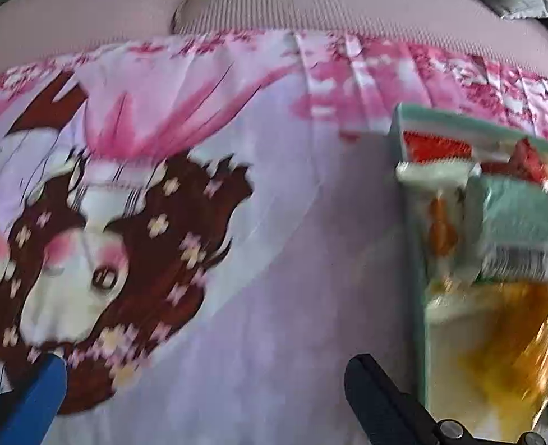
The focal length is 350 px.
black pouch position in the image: not in frame
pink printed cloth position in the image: [261, 267]
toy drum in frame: no
